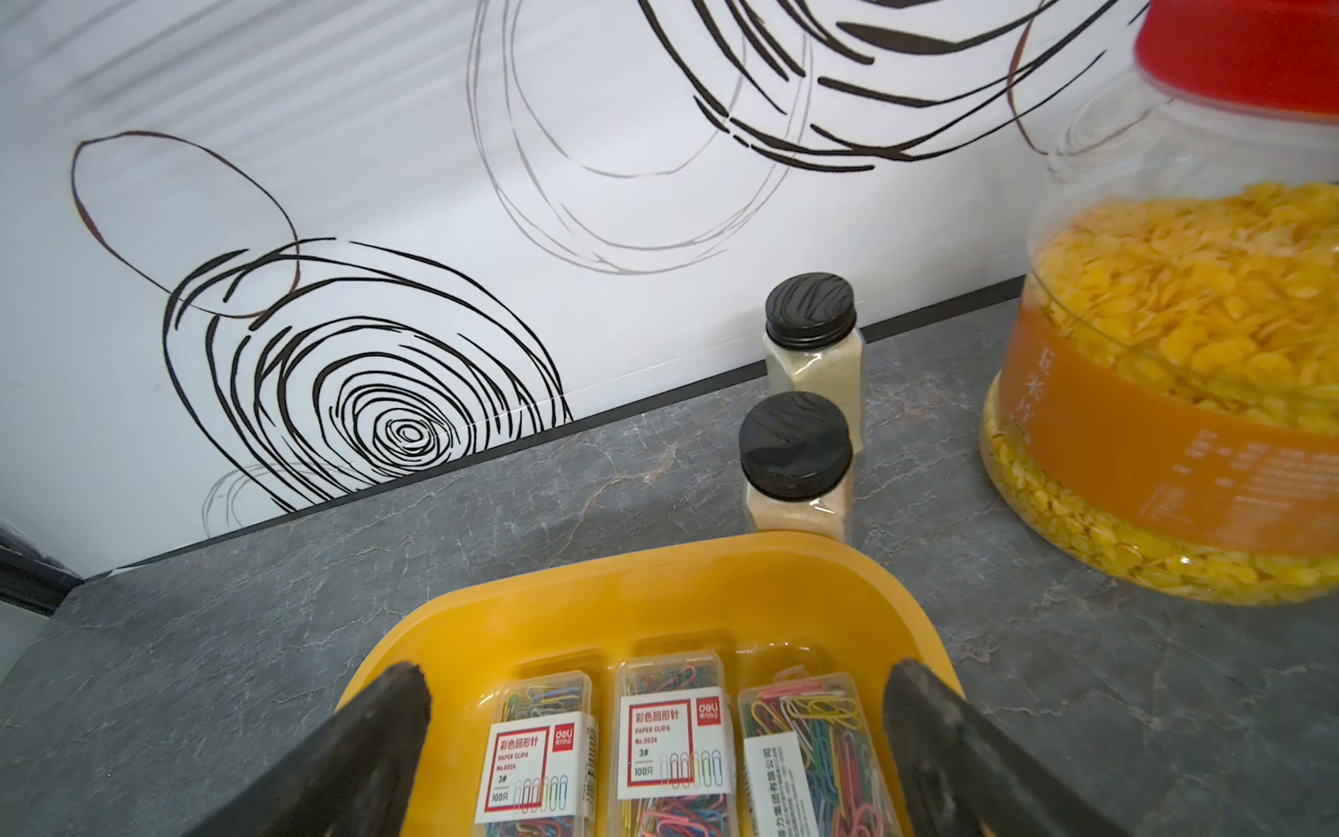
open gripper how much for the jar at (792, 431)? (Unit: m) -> 0.040 meters.
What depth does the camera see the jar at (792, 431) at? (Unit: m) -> 0.183 meters.
